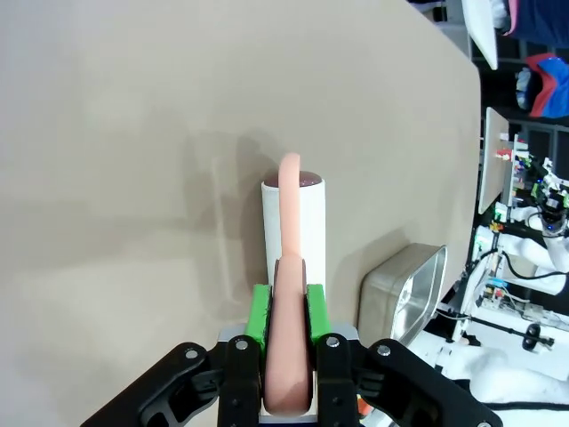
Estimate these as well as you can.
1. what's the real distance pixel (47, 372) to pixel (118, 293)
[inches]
Somewhere around 2.7 inches.
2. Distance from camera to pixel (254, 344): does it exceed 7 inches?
No.
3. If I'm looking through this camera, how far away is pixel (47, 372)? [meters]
0.136 meters.
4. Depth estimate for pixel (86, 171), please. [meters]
About 0.144 meters.
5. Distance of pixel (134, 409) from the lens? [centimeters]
Maybe 7.4 centimeters.
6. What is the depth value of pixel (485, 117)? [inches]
Estimated at 54.8 inches.
